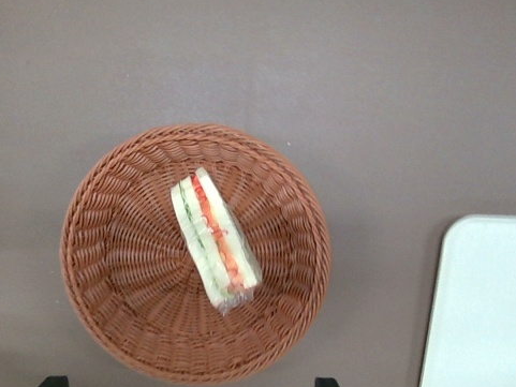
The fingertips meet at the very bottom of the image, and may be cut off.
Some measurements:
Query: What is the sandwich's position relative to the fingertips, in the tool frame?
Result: 0.4 centimeters right, then 2.0 centimeters up, then 24.3 centimeters forward
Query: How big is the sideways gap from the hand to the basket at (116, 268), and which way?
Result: 11.8 centimeters left
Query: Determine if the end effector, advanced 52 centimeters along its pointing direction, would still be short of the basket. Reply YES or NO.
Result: NO
